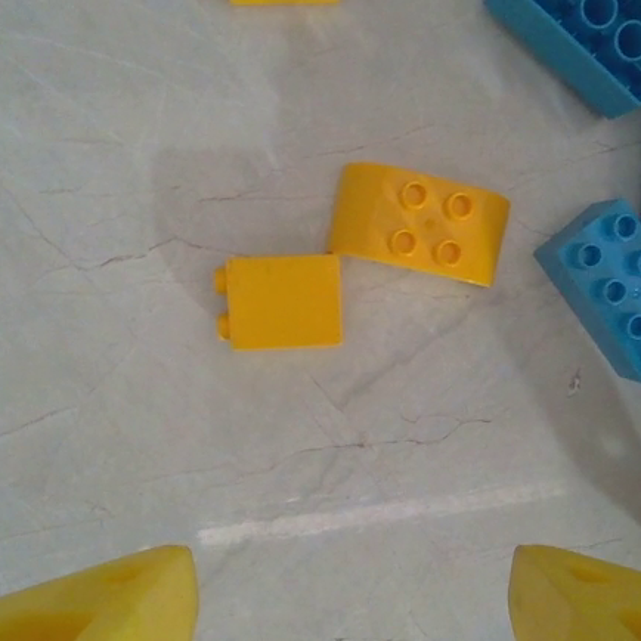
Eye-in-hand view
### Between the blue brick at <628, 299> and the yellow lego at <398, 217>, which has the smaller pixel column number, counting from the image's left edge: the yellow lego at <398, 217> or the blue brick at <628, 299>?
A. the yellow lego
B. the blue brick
A.

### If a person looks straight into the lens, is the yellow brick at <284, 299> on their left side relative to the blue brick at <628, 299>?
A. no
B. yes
A.

